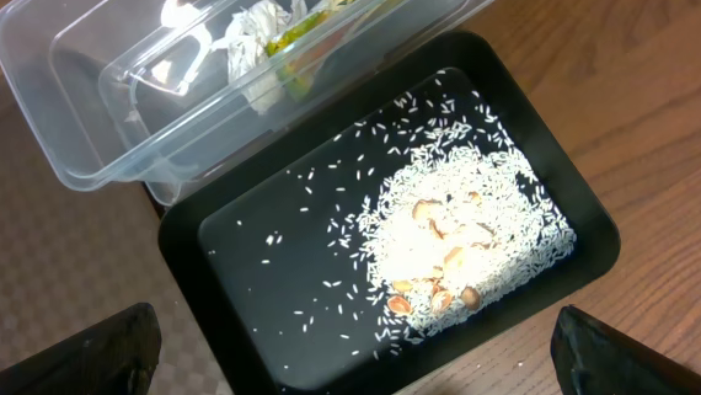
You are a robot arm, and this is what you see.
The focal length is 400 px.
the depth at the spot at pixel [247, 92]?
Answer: 9.5 inches
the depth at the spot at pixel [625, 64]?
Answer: 11.4 inches
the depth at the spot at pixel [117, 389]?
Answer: 3.2 inches
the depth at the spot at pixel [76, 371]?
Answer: 2.7 inches
